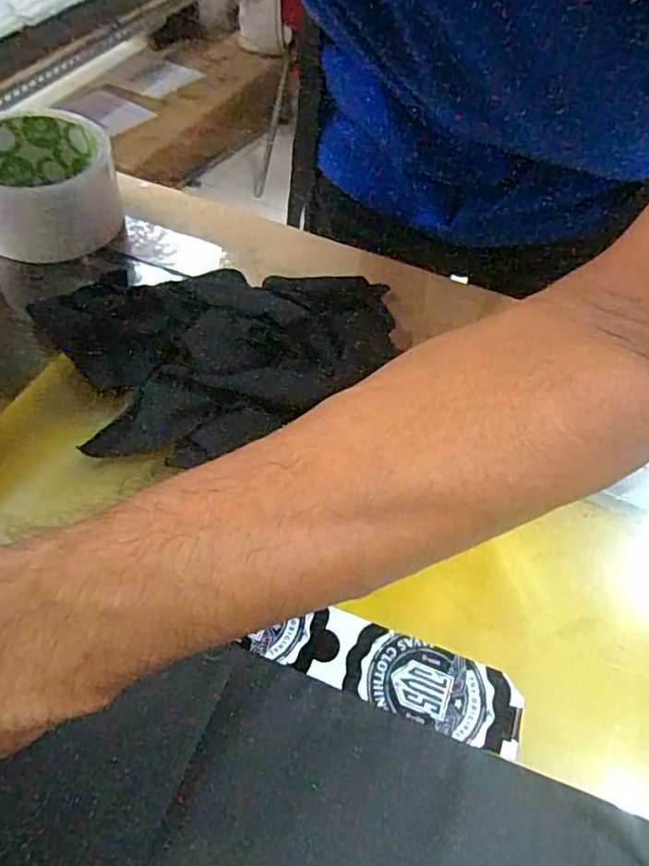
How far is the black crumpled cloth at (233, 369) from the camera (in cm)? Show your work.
Endpoints: (80, 445), (394, 326)
Actual size ≈ 17.3 cm
Size in the image = √((394 - 80)² + (445 - 326)²) = 336 px
Focal length ≈ 600 px
Depth = focal length · actual size / size in the image = 600 · 17.3 / 336 = 30.9 cm
